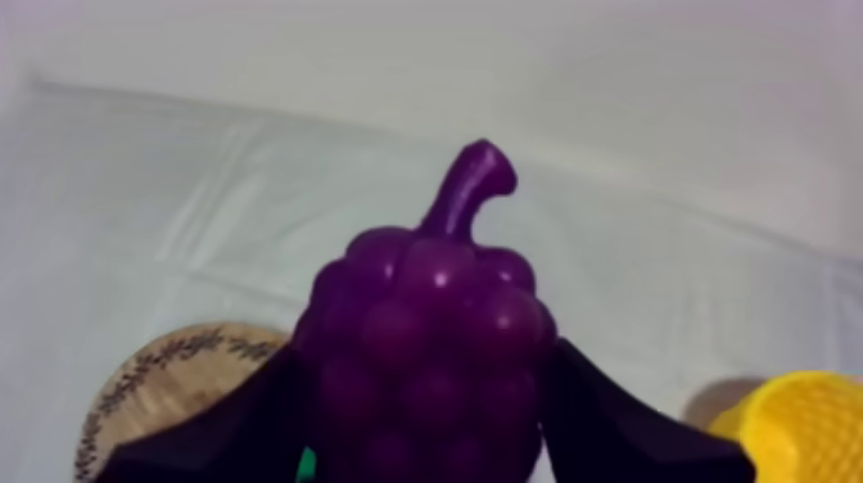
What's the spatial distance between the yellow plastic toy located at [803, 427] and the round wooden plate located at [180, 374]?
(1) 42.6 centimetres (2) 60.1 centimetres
(2)
